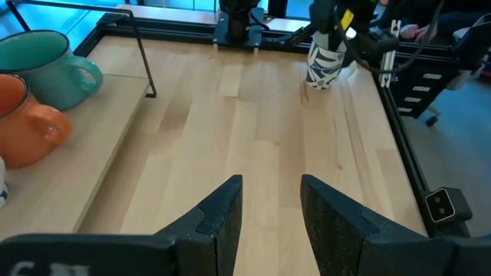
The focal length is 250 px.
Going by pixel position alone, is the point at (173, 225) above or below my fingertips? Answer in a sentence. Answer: In the image, the point at (173, 225) is below the fingertips.
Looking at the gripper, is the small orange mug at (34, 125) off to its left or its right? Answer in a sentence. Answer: For alignment with the small orange mug at (34, 125), the direction of travel is left.
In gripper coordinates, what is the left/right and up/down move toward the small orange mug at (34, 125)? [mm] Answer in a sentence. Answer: To center the small orange mug at (34, 125) on the tool axis, the gripper moves 305 mm to the left and 40 mm down.
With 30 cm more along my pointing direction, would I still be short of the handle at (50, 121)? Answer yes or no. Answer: No.
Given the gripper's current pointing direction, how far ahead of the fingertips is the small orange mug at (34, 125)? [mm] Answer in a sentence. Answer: Measured along the approach axis, the fingertips are short of the small orange mug at (34, 125) by 229 mm.
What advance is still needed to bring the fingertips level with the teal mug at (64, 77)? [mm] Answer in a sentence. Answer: Projected onto the approach axis, the distance from the fingertips to the teal mug at (64, 77) comes to 310 mm.
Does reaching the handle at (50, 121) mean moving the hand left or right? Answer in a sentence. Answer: The side of the gripper that the handle at (50, 121) is on is the left.
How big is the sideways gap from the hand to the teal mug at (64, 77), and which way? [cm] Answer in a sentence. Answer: In the left-right direction, the teal mug at (64, 77) is displaced from the claw by 30.8 cm to the left.
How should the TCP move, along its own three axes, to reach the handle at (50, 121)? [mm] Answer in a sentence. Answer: The TCP reaches the handle at (50, 121) after a tool-frame translation of 281 mm to the left, 35 mm down and 227 mm forward.
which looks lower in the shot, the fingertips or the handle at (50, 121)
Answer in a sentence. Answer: The fingertips are lower in the shot.
